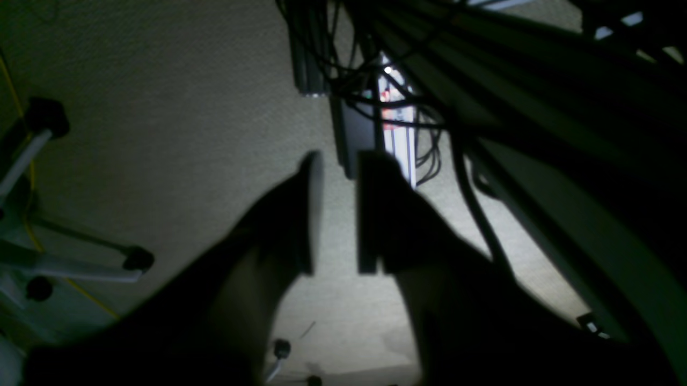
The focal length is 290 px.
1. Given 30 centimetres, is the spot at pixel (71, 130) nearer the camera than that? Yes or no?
No
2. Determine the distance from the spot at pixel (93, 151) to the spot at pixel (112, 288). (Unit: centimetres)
That's roughly 52.9 centimetres.
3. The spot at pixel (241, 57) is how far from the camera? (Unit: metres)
It's 0.545 metres away.
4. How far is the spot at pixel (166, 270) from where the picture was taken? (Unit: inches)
The spot at pixel (166, 270) sits about 35.1 inches away.
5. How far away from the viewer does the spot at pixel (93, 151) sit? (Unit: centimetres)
It's about 65.0 centimetres away.
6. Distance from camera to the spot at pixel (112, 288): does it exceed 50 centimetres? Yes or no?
Yes
